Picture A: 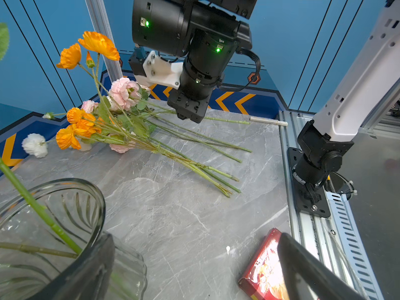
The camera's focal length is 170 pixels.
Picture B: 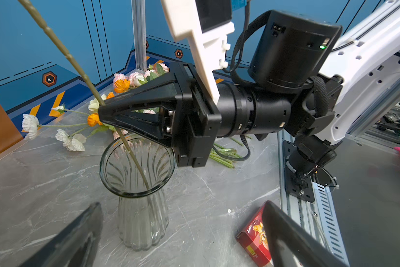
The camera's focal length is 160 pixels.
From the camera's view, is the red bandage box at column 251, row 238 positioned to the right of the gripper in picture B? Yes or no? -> Yes
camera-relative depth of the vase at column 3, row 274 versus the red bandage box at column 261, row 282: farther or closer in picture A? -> Closer
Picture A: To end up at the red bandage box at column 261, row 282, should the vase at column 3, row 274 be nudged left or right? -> Right
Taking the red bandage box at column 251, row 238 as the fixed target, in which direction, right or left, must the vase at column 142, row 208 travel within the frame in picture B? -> Right
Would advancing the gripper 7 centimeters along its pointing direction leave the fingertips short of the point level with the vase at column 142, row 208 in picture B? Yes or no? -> Yes
